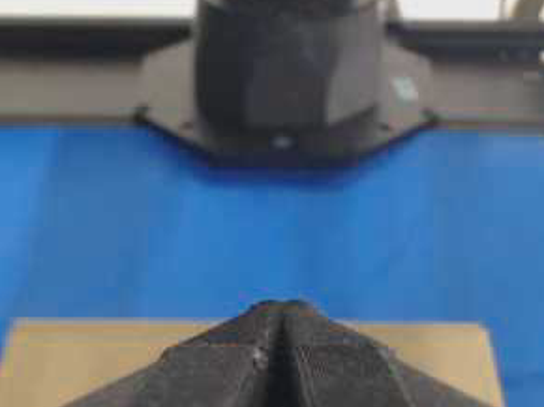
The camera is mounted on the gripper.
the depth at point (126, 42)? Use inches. 36.9 inches
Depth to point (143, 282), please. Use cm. 62.9 centimetres
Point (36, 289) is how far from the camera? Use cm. 62.4 centimetres
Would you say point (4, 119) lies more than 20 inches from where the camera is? yes
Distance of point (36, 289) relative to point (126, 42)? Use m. 0.358 metres
